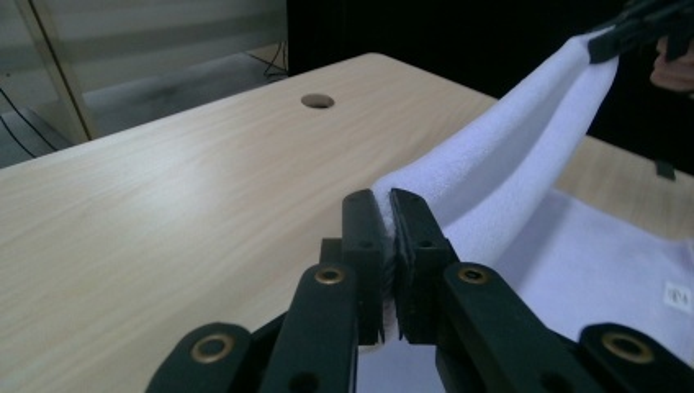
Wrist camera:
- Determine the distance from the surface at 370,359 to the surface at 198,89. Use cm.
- Estimated: 180.6 cm.
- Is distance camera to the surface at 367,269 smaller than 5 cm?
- nope
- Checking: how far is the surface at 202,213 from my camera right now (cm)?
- It's about 32.9 cm away.
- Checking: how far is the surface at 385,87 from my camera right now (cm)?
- The surface at 385,87 sits about 58.3 cm away.
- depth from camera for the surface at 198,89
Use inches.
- Roughly 69.0 in from the viewpoint.
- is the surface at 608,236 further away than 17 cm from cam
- yep
